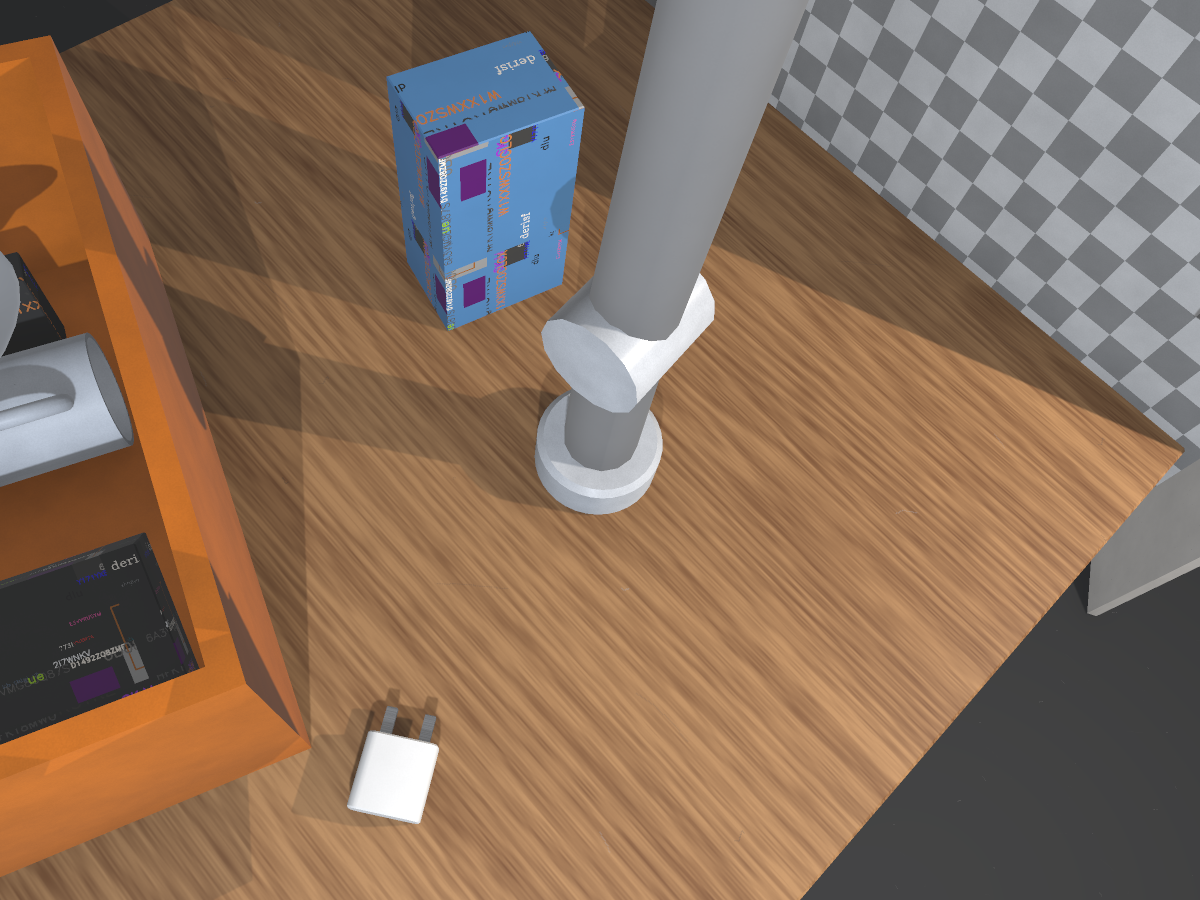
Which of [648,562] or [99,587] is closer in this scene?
[99,587]

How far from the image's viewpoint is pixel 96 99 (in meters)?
0.72

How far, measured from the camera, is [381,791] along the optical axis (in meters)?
0.52

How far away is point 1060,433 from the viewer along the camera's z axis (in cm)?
69.2

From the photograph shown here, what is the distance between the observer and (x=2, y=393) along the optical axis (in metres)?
0.54

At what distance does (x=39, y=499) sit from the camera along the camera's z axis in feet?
1.93

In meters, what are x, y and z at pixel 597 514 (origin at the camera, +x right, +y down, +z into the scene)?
(-0.002, 0.041, 0.622)

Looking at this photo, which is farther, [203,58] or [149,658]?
[203,58]

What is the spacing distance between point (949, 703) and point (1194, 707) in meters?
1.03

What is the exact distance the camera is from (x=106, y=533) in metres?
0.58

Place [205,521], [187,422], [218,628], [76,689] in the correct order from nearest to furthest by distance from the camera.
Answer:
[218,628] < [205,521] < [76,689] < [187,422]

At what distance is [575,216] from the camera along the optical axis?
2.386 ft

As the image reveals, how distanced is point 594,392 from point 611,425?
5.1 cm

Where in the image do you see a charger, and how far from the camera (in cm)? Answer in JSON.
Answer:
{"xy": [395, 772], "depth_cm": 52.6}

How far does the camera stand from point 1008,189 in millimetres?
678

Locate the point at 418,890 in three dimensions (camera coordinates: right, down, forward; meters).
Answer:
(-0.097, 0.237, 0.521)

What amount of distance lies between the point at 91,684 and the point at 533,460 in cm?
28.2

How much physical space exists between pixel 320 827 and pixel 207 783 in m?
0.06
